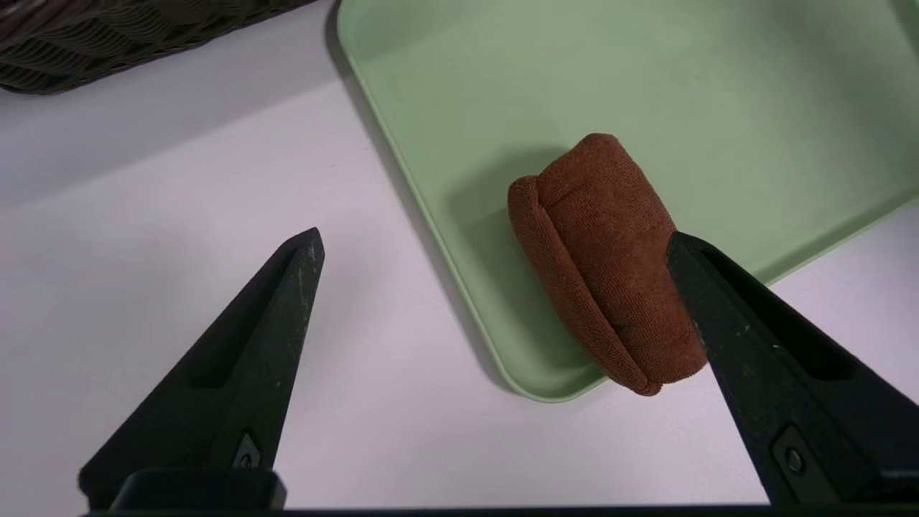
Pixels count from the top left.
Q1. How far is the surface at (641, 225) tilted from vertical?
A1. 74 deg

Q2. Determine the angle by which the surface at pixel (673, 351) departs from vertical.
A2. 76 deg

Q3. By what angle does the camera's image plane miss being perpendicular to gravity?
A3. 11 deg

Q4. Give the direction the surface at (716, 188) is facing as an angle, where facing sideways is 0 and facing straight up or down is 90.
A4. 89 deg

